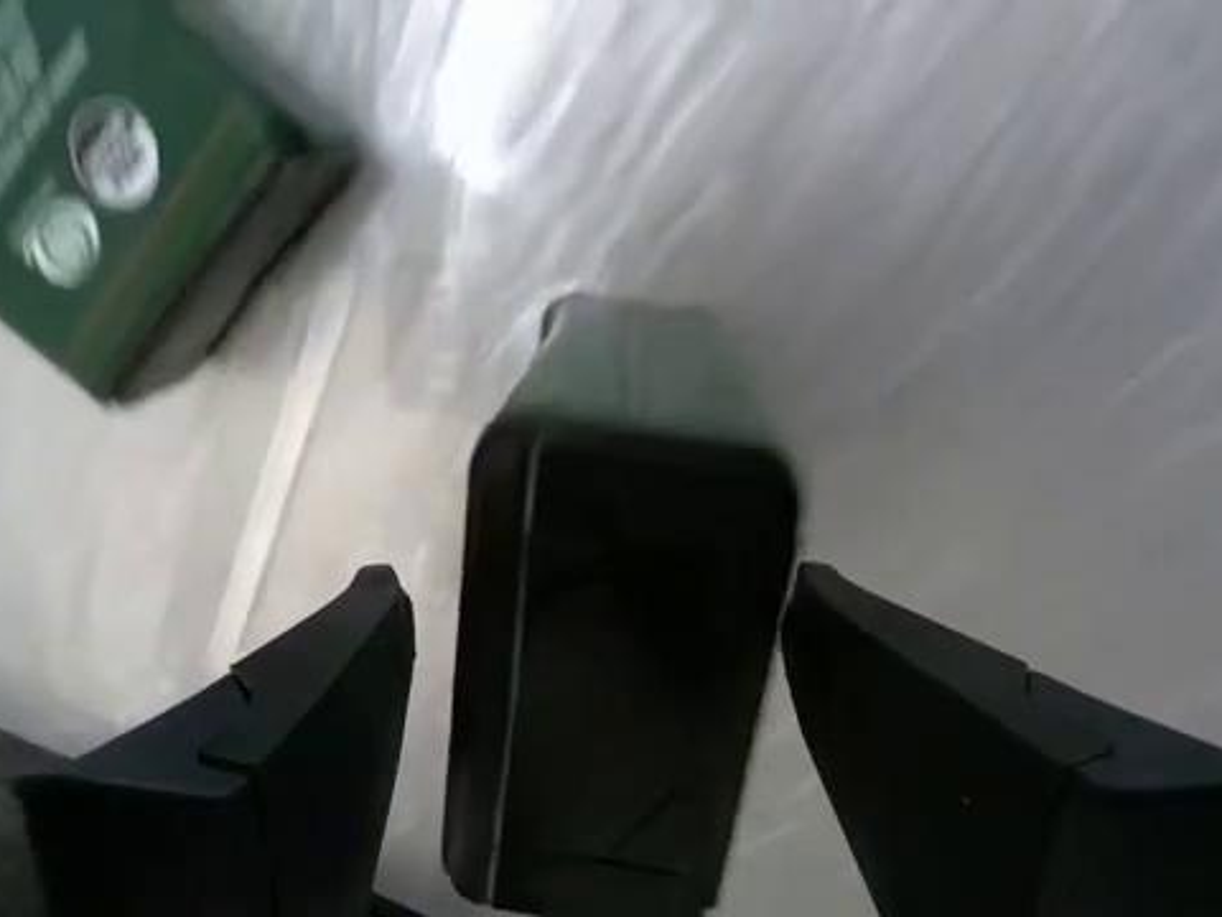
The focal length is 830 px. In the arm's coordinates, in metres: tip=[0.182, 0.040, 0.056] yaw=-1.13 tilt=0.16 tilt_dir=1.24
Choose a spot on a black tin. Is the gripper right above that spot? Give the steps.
Black tin: at (627, 635)
Where the gripper would land: (594, 613)
Error right in the image ~ 0.003 m
Error up in the image ~ 0.005 m, ignoring height (the point only appears below the landing spot because of the viewpoint)
Image right, in the arm's axes = (cos(yaw), sin(yaw)) = (cos(-1.13), sin(-1.13)) = (0.427, -0.904)
Image up, in the arm's axes = (-sin(yaw), cos(yaw)) = (0.904, 0.427)
Move = error right * image right + error up * image up = 0.003 * (0.427, -0.904) + 0.005 * (0.904, 0.427) = (0.006, -0.001) m
Target = tip + move = (0.182, 0.040) + (0.006, -0.001) = (0.188, 0.039) m
Distance to move = sqrt(0.006**2 + (-0.001)**2) = 0.006 m
Lined up (within 0.02 m)? 0.006 < 0.02, so yes
